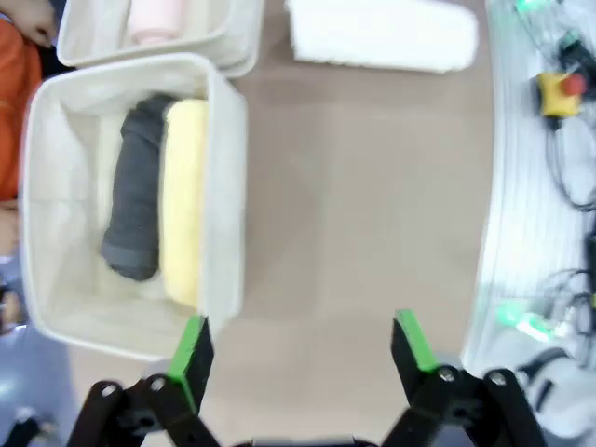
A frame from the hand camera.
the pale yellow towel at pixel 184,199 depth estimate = 31.4 cm
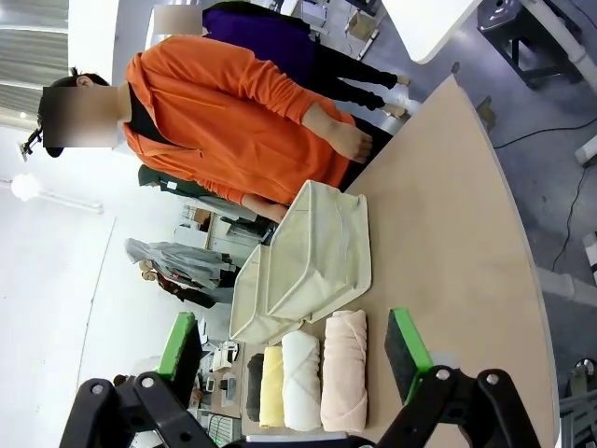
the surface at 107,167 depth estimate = 489.2 cm
